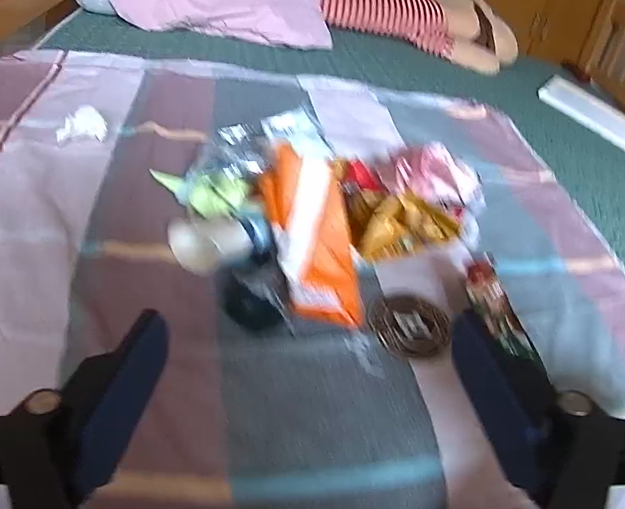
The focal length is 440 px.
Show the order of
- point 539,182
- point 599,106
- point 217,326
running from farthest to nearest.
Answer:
1. point 599,106
2. point 539,182
3. point 217,326

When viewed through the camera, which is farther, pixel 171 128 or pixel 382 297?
pixel 171 128

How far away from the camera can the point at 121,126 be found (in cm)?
49.9

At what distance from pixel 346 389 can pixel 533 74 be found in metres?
1.400

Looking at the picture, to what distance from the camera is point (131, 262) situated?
358mm

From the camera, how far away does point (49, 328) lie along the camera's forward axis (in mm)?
288

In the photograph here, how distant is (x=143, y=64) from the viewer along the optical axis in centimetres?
64.4

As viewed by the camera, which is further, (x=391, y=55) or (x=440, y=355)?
(x=391, y=55)

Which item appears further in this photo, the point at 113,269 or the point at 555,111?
the point at 555,111

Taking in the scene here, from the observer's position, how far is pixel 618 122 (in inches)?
45.65

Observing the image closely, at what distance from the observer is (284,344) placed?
0.342 metres

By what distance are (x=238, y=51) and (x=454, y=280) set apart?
2.009 ft

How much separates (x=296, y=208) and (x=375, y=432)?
0.182 m

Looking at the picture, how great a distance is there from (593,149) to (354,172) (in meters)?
0.771

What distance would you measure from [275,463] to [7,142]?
456 mm

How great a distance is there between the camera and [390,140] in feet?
2.066

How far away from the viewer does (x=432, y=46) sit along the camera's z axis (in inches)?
42.62

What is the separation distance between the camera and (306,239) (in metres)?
0.330

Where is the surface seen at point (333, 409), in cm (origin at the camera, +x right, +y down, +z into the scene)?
(1.6, 11.5, 31.0)

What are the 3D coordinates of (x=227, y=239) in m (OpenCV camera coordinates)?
(-0.067, -0.011, 0.343)

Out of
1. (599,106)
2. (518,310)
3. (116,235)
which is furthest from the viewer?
(599,106)

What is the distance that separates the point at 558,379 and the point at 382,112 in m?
0.505

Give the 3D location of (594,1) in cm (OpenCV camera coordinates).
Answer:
(124.1, -104.4, 137.5)
